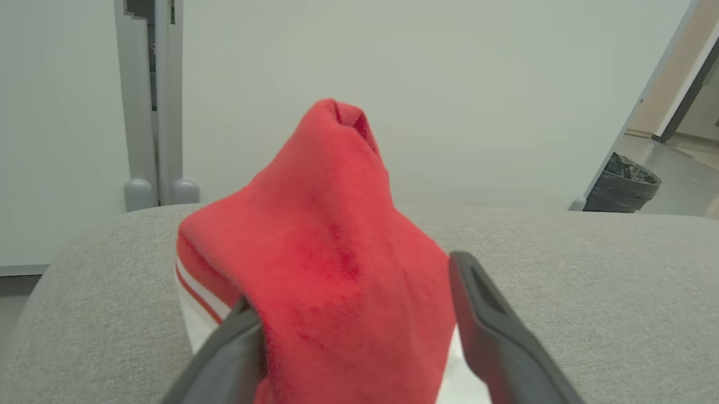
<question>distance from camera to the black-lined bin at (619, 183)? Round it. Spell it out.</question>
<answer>One hundred five centimetres.</answer>
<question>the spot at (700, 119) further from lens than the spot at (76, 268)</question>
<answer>Yes.</answer>
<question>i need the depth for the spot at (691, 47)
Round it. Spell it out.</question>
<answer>Two hundred ninety-five centimetres.</answer>
